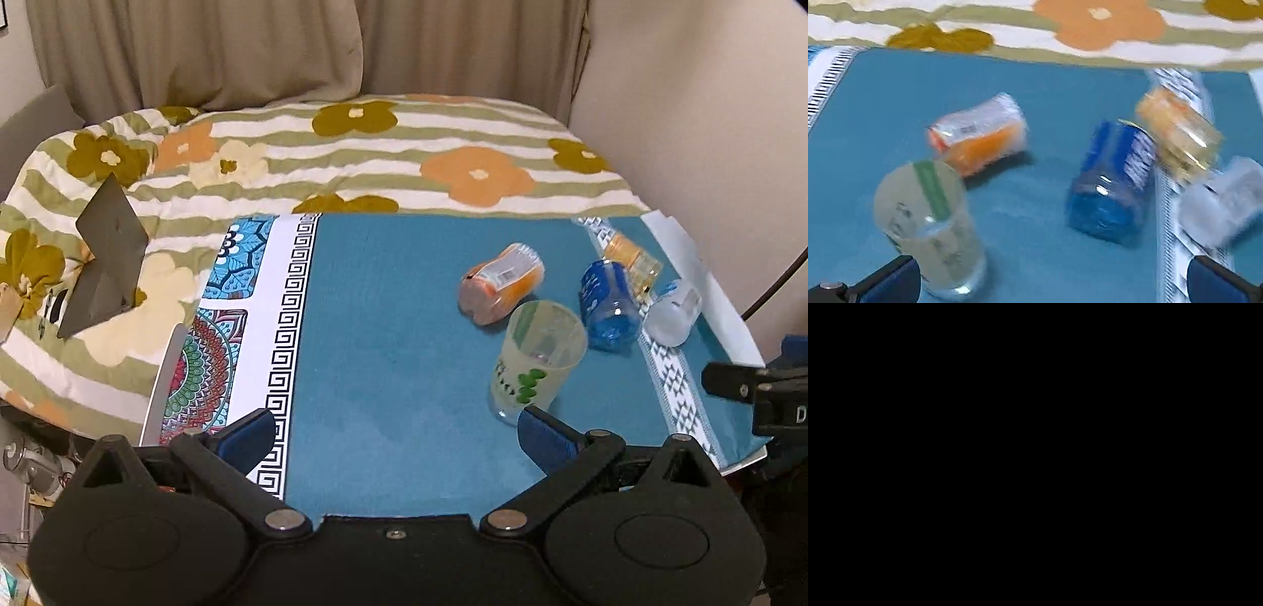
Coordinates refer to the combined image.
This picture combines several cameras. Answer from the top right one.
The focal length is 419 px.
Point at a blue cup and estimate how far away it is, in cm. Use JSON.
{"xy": [1115, 181], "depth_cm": 33.3}
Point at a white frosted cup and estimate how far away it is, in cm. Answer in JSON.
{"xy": [1226, 203], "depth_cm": 32.5}
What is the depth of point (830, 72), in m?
0.493
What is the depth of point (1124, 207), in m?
0.329
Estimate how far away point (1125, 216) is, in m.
0.336
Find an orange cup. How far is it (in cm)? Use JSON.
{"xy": [983, 139], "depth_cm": 36.9}
